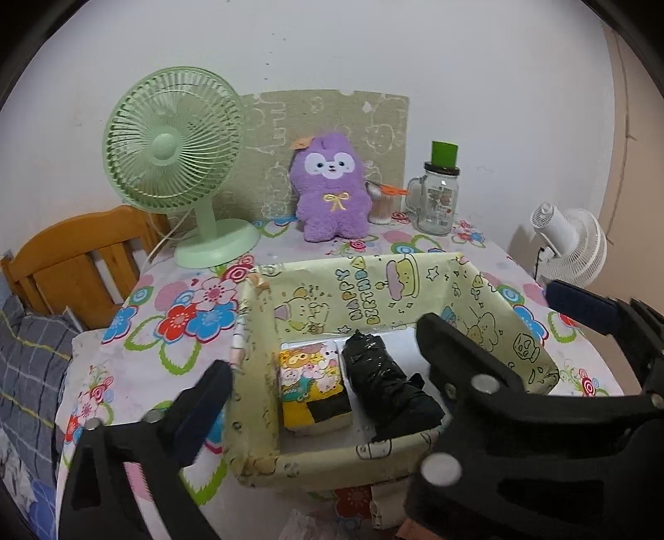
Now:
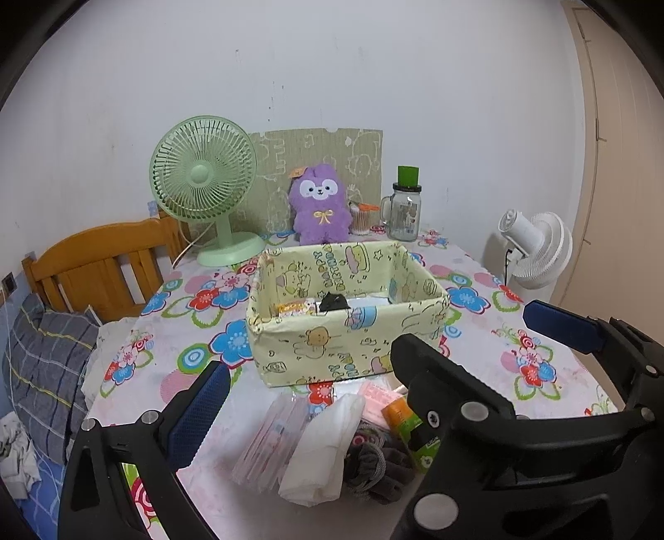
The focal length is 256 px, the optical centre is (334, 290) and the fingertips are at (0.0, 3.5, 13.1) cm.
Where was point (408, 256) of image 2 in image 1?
[480, 281]
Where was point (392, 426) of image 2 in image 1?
out of view
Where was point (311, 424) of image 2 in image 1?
out of view
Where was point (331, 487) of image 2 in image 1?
out of view
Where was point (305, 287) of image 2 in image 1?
[320, 321]
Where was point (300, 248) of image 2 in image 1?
[313, 261]
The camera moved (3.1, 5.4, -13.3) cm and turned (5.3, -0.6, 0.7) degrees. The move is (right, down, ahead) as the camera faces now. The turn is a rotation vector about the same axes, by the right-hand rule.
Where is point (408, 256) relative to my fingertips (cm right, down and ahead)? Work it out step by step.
Match in image 1: (480, 281)
Lens distortion: too large to triangulate
Estimated depth: about 31.9 cm
Right of the camera: about 9.5 cm
Down from the camera: about -4.4 cm
Offset = (right, down, depth) - fingertips = (9.5, -4.4, 31.9) - (0.0, 3.5, 13.1) = (9.5, -7.9, 18.8) cm
Would the fingertips close on that exact spot? no
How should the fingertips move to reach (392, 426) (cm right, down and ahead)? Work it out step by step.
Match in image 1: out of view, so can't triangulate
Estimated depth: about 19.4 cm
Right of the camera: about 5.0 cm
Down from the camera: about 11.7 cm
Offset = (right, down, depth) - fingertips = (5.0, 11.7, 19.4) - (0.0, 3.5, 13.1) = (5.0, 8.2, 6.3) cm
Would the fingertips close on that exact spot? no
